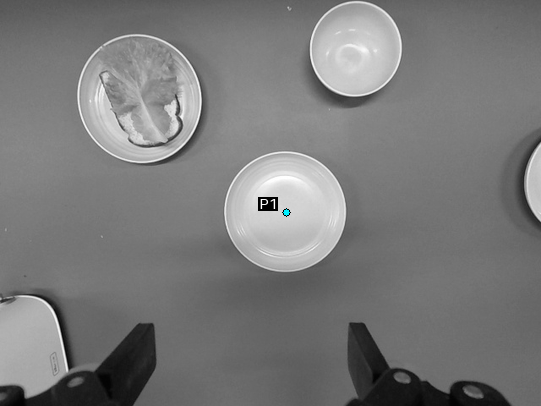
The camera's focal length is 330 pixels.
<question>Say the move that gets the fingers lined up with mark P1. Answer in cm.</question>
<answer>3.1 centimetres to the right / 1.8 centimetres up.</answer>
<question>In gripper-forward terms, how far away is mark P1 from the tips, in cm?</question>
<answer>39.3 centimetres.</answer>
